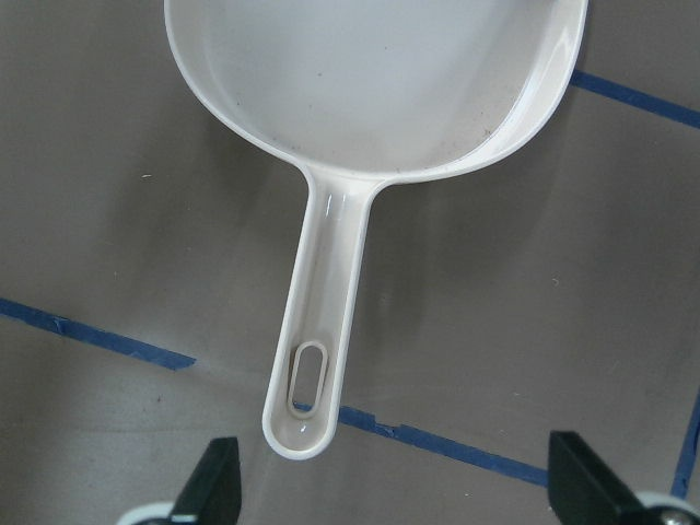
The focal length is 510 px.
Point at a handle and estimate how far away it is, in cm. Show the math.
Location: (298, 426)
Endpoints: (295, 458), (344, 178)
Size in the image = sqrt((344 - 295)**2 + (458 - 178)**2) = 284 px
Physical size ~ 12.7 cm
Distance from the camera = focal length * physical size / size in the image = 510 * 12.7 / 284 = 22.8 cm
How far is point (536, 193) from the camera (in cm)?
31.0
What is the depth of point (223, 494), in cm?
13.1
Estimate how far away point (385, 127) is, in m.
0.306
